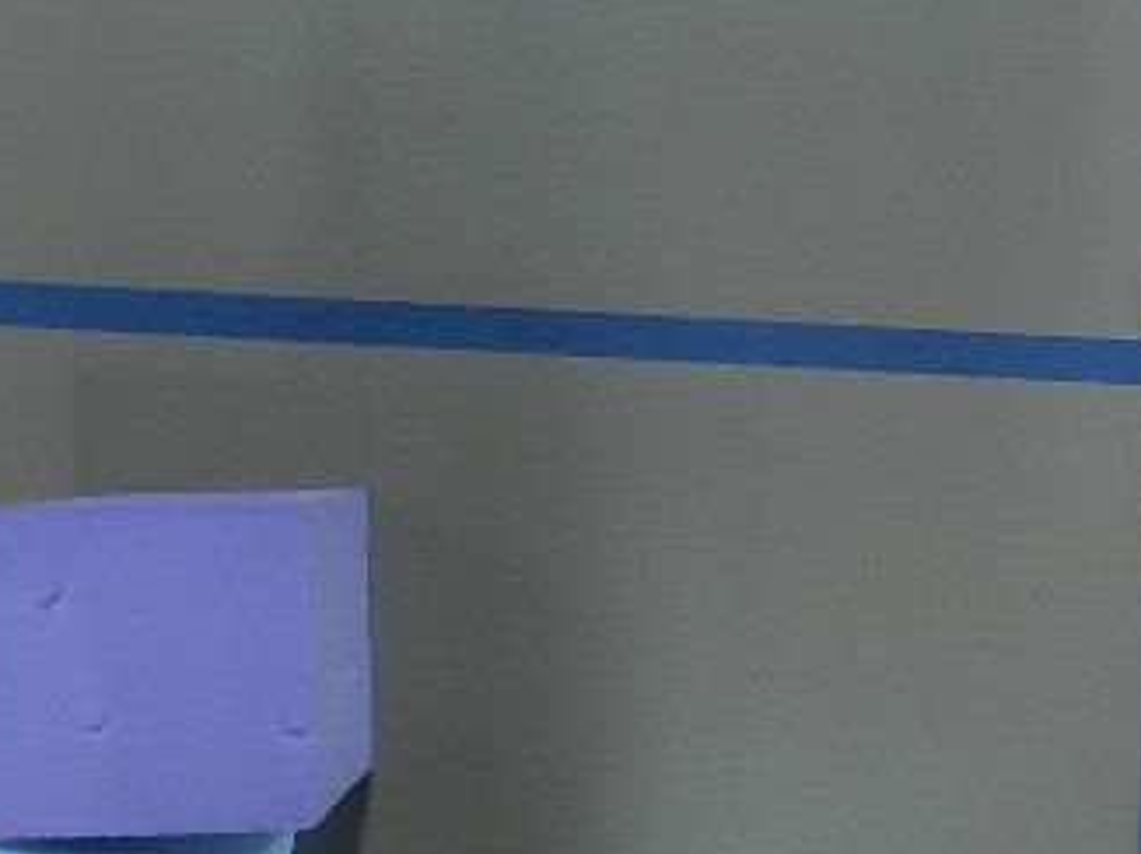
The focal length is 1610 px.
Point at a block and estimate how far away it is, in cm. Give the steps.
Pixel: (173, 645)
Edges: (167, 498), (176, 830)
Span in the image = sqrt((176 - 167)**2 + (830 - 498)**2) = 332 px
True span ~ 6.0 cm
Distance = focal length * true span / span in the image = 1610 * 6.0 / 332 = 29.1 cm
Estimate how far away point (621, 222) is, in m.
0.362
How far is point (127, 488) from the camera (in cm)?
35.7
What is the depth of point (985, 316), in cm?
36.2
